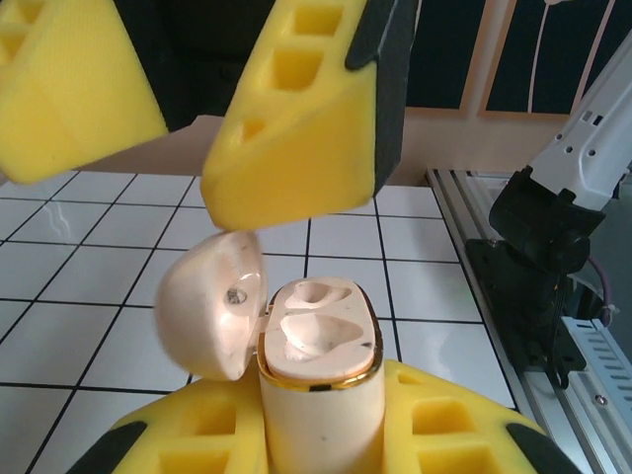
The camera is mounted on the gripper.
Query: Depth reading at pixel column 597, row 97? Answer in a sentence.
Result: Pixel column 597, row 97 sits about 32.3 centimetres away.
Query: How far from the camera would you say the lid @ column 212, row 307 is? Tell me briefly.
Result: About 6.2 centimetres from the camera.
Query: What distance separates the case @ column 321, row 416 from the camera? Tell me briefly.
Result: Estimated at 5.9 centimetres.
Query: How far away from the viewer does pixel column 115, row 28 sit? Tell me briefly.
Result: Maybe 11.3 centimetres.
